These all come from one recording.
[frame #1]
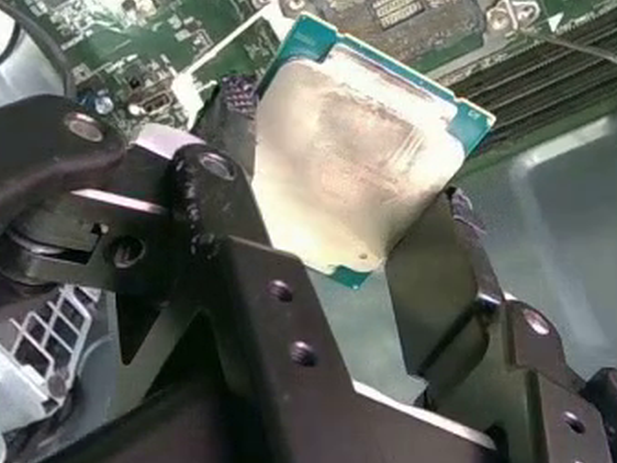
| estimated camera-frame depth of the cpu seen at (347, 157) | 14.5 centimeters |
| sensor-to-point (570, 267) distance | 28.0 centimeters |
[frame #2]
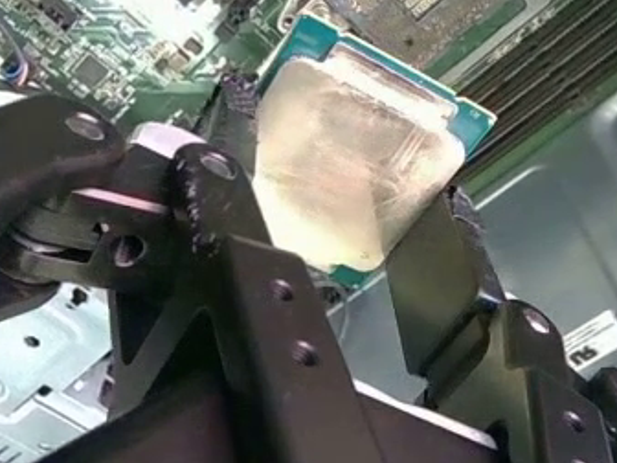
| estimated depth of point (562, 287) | 27.1 centimeters |
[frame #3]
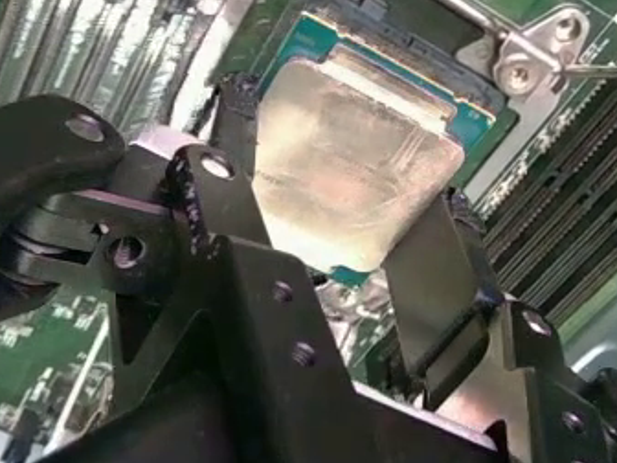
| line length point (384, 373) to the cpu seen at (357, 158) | 8.1 centimeters |
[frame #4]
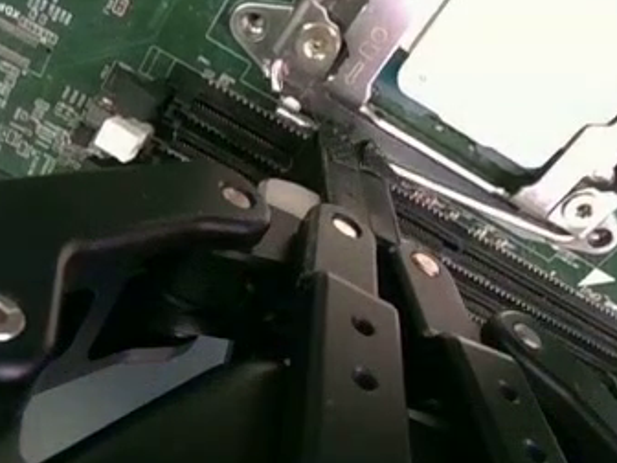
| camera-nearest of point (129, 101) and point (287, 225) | Point (287, 225) |
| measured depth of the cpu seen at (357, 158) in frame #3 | 14.6 centimeters |
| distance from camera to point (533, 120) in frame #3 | 16.6 centimeters |
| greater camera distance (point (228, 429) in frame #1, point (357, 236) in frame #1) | Point (357, 236) in frame #1 |
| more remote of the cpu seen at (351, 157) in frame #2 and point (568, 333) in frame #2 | Point (568, 333) in frame #2 |
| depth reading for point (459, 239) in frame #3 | 13.9 centimeters |
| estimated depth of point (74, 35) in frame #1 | 30.6 centimeters |
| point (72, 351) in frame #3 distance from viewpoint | 21.0 centimeters |
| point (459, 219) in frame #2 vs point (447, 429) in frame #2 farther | Point (459, 219) in frame #2 |
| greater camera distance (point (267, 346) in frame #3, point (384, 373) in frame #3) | Point (384, 373) in frame #3 |
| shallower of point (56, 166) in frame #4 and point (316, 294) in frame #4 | Point (316, 294) in frame #4 |
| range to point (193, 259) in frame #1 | 9.5 centimeters |
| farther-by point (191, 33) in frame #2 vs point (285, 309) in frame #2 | 21.1 centimeters |
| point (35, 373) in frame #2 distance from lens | 29.5 centimeters |
